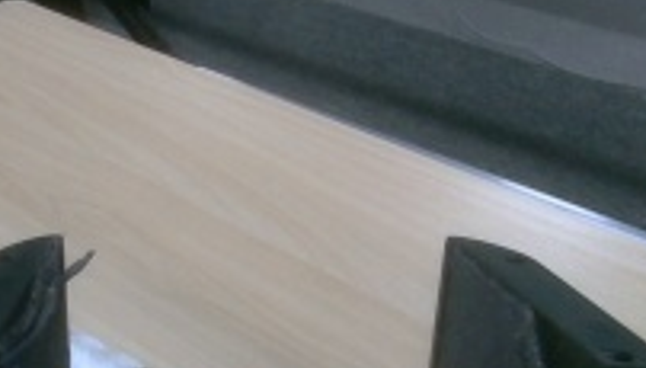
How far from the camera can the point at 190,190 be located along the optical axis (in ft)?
1.49

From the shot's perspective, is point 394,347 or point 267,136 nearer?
point 394,347

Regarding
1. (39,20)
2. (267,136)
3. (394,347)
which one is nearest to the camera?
(394,347)

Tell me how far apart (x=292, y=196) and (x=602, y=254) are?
0.592ft

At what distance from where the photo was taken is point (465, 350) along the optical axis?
0.332 ft

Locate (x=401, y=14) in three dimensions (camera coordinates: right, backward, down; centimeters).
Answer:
(17.1, -172.5, -39.3)

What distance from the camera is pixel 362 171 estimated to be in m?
0.47

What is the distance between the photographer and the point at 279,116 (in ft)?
1.67

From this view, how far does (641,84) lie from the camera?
1.55 meters

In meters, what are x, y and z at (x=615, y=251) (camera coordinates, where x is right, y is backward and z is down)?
(0.163, -0.432, 0.040)

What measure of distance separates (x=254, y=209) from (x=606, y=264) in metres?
0.20

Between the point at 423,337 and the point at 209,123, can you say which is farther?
the point at 209,123

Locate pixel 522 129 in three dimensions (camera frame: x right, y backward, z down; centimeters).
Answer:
(37.5, -145.5, -10.1)

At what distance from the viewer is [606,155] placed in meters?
1.41

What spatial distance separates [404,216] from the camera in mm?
444

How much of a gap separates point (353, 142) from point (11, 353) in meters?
0.43

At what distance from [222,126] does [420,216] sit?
0.15 metres

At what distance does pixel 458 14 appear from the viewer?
1.73m

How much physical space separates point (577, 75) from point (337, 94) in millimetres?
488

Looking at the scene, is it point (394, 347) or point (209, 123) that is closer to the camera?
point (394, 347)

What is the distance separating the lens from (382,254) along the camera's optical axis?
0.42m

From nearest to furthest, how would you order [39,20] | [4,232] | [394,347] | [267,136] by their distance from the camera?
1. [394,347]
2. [4,232]
3. [267,136]
4. [39,20]

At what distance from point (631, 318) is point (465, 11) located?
143.0 cm
